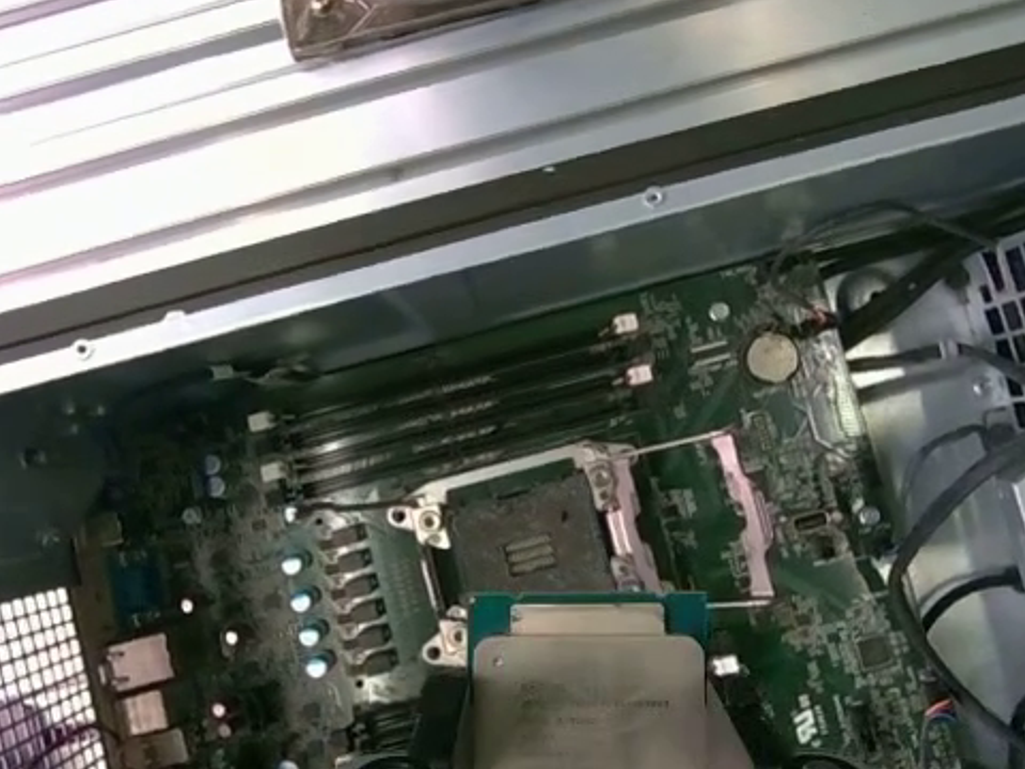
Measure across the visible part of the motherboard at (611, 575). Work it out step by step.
Physical size ≈ 30.4 cm
Edge pixels: (105, 679), (887, 519)
Apparent size = √((887 - 105)² + (679 - 519)²) = 798 px
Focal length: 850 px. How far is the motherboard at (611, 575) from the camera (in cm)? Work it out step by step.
Depth = focal length · physical size / apparent size = 850 · 30.4 / 798 = 32.4 cm
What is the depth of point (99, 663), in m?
0.309
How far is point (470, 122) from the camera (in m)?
0.376
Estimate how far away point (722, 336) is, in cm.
34.3
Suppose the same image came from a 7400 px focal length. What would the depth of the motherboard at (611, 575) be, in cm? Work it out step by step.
Depth = focal length · physical size / apparent size = 7400 · 30.4 / 798 = 281.9 cm
